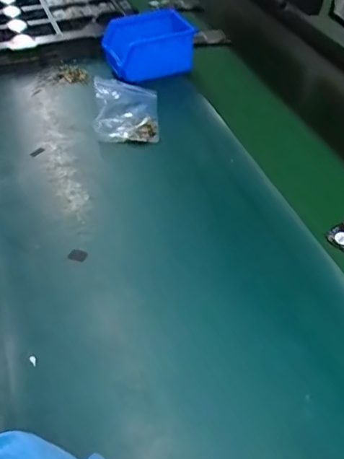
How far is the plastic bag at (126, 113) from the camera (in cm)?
72.0
